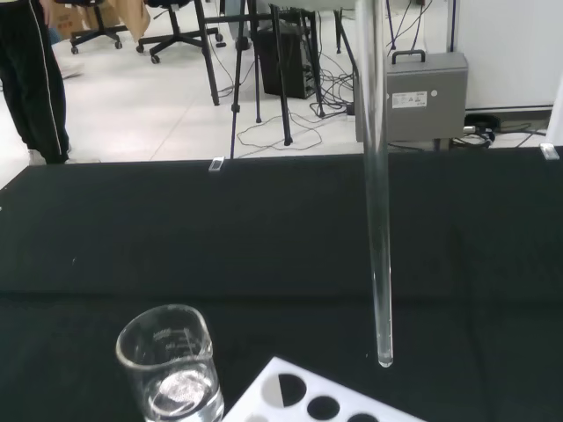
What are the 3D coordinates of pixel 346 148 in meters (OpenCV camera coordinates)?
(0.294, -0.303, 2.546)

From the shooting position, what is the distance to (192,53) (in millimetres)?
4243

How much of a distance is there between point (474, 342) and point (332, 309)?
0.14 meters

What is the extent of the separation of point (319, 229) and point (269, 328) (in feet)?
0.59

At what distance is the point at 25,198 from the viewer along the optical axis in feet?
2.78

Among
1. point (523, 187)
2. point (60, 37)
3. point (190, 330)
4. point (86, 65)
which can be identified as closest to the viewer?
point (190, 330)

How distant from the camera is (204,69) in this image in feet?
12.64

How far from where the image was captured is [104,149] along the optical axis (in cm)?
283.9

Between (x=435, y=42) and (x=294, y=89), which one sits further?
(x=294, y=89)

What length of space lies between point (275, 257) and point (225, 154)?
203.3 centimetres

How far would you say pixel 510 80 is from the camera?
2.43 metres

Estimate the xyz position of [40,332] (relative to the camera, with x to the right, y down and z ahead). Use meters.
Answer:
(-0.259, 0.129, 0.577)

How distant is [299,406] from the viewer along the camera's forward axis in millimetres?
356

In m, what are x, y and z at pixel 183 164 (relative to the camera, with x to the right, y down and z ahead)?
(-0.167, -0.078, 0.891)

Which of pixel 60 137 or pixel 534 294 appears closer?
pixel 534 294

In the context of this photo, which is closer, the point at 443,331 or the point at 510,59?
the point at 443,331

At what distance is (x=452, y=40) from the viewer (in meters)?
2.37

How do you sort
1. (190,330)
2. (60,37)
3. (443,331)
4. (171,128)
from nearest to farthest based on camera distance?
1. (190,330)
2. (443,331)
3. (171,128)
4. (60,37)

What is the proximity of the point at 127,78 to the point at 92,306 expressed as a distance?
3.53 meters

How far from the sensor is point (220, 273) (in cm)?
62.9

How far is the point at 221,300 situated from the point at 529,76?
7.438 feet

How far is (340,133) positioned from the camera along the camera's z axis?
2.70 metres

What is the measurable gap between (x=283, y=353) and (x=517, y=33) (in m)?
2.24
